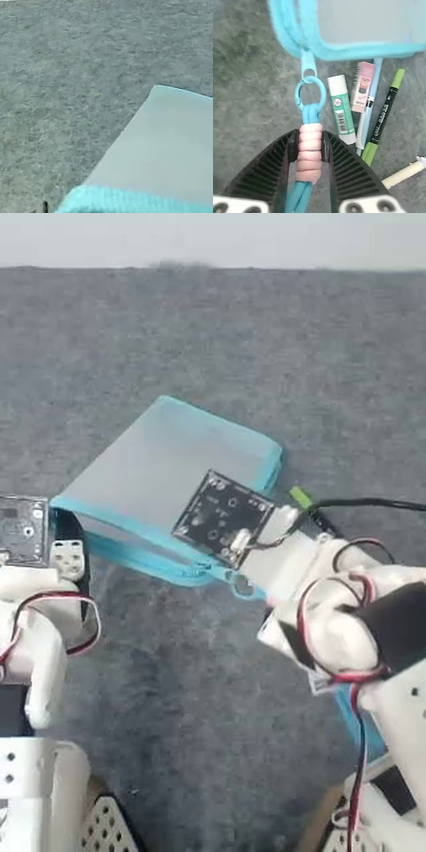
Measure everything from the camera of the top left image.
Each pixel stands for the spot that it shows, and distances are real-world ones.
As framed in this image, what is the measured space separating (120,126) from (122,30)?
117 millimetres

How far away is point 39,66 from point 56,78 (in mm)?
23

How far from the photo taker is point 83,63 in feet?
1.118

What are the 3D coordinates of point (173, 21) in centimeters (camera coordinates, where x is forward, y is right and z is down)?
(37.6, 5.9, -7.5)

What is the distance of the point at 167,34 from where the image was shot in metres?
0.363

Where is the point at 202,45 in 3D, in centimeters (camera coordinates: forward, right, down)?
(35.0, 8.0, -5.0)

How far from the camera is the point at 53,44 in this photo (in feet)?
1.188

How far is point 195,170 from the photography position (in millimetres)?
237

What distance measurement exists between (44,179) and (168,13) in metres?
0.205

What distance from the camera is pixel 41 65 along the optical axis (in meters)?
0.342

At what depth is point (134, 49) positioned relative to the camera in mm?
351

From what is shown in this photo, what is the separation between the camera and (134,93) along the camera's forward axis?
310 mm

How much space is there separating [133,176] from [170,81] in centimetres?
10.5

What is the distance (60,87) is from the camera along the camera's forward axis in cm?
32.2

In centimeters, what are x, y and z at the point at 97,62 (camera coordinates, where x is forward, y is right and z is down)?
(34.2, -0.8, -3.6)

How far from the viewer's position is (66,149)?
27.7cm

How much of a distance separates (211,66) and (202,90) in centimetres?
3.0
